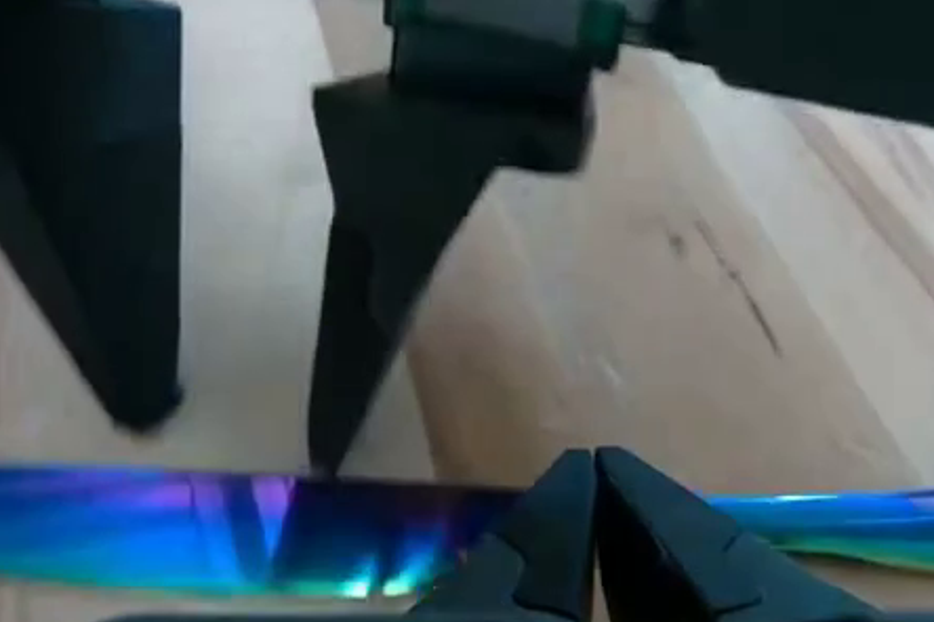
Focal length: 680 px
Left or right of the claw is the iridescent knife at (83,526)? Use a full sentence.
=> Relative to my fingers, the iridescent knife at (83,526) is on my left.
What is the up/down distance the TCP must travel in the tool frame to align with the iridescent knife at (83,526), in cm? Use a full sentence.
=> Aligning the fingers with the iridescent knife at (83,526), as seen in the wrist camera, takes a vertical move of 0.9 centimetres down.
